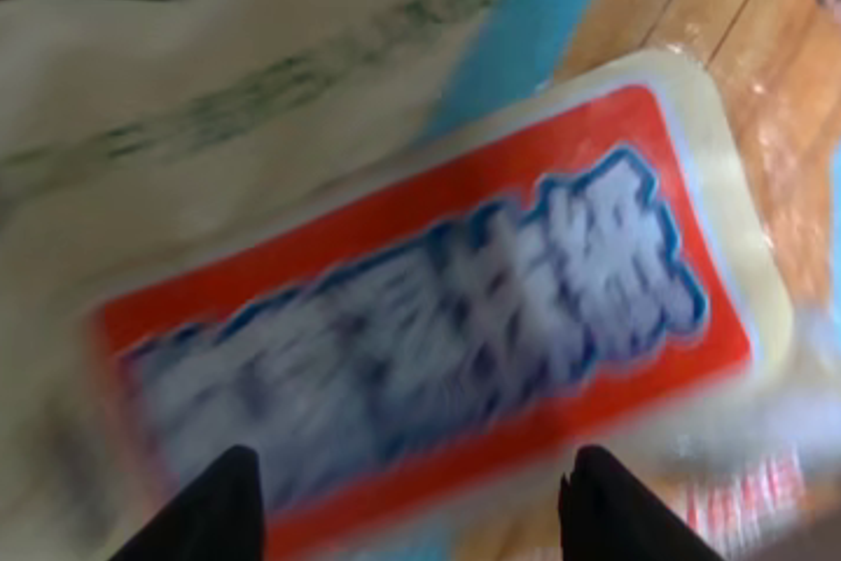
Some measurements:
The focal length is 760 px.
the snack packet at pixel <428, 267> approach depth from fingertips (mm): 20
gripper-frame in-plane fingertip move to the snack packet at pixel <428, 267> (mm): right by 4, then up by 21
